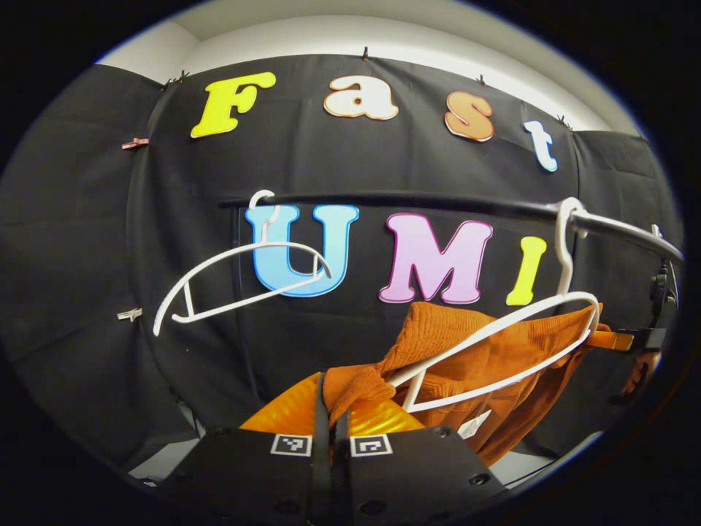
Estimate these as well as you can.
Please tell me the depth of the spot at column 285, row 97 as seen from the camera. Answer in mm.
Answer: It's roughly 554 mm from the lens.
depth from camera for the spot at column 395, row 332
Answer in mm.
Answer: Around 730 mm.
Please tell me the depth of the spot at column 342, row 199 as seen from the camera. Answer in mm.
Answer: Roughly 255 mm.
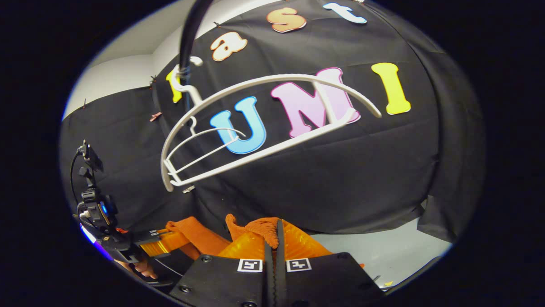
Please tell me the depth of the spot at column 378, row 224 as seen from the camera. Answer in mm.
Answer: It's roughly 844 mm from the lens.
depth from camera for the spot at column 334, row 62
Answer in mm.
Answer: Around 508 mm.
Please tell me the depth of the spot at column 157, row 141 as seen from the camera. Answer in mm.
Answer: Roughly 823 mm.
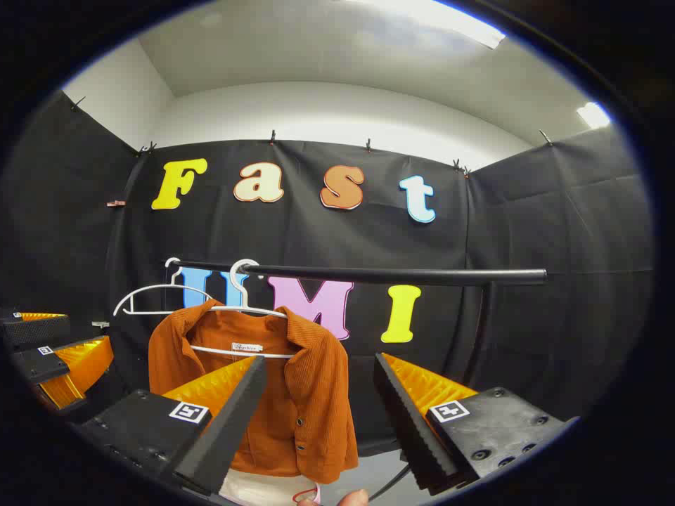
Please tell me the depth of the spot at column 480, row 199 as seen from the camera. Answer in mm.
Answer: It's roughly 1123 mm from the lens.
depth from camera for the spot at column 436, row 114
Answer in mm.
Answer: Around 1496 mm.
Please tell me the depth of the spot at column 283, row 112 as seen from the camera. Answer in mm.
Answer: Roughly 1192 mm.
